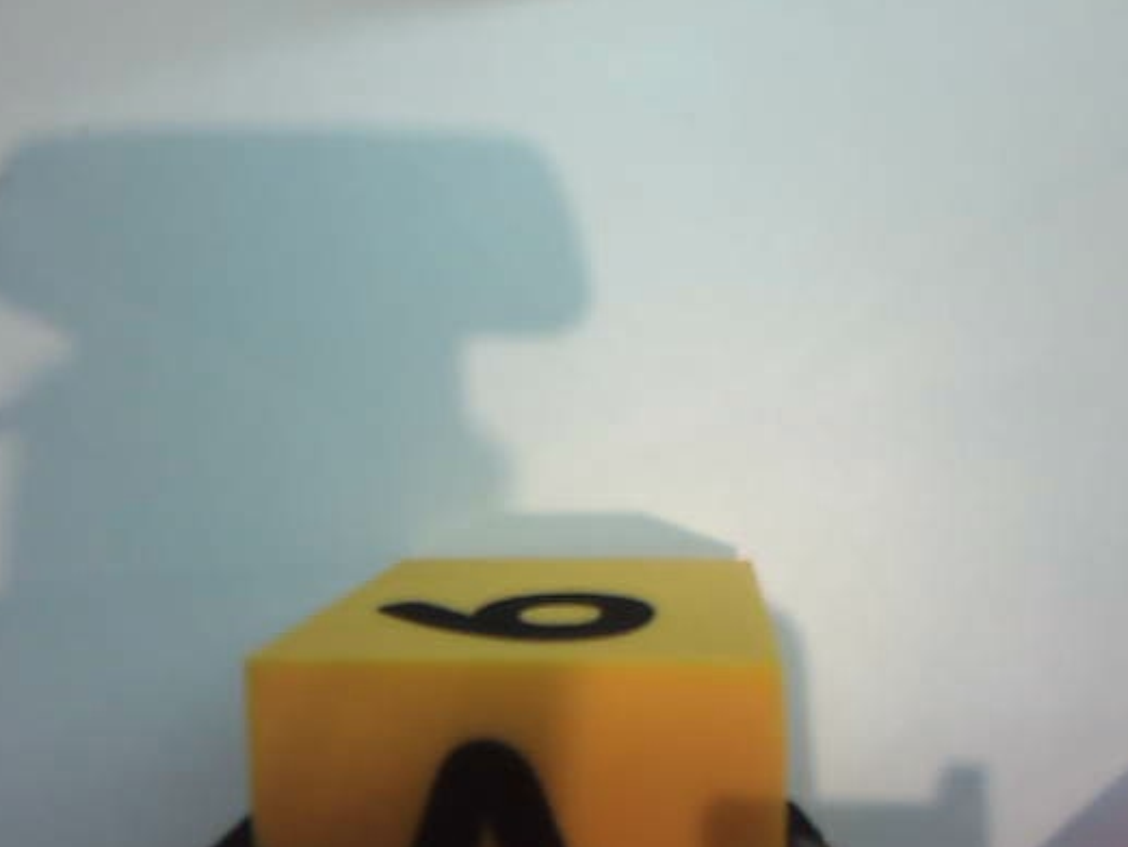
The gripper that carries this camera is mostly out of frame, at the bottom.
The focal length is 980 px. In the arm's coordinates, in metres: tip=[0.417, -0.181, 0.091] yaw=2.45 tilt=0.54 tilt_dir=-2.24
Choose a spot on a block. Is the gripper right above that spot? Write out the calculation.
Block: pixel (525, 757)
Where the gripper would land: (530, 838)
Error right in the picture ≈ 0.000 m
Error up in the picture ≈ 0.010 m
Picture right, in the arm's axes = (cos(yaw), sin(yaw)) = (cos(2.45), sin(2.45)) = (-0.770, 0.638)
Picture up, in the arm's axes = (-sin(yaw), cos(yaw)) = (-0.638, -0.770)
Move = error right × picture right + error up × picture up = 0.000 × (-0.770, 0.638) + 0.010 × (-0.638, -0.770) = (-0.006, -0.008) m
Goal = tip + move = (0.417, -0.181) + (-0.006, -0.008) = (0.411, -0.189) m
Distance to move = √((-0.006)² + (-0.008)²) = 0.010 m
Lined up (within 0.02 m)? 0.010 < 0.02, so yes
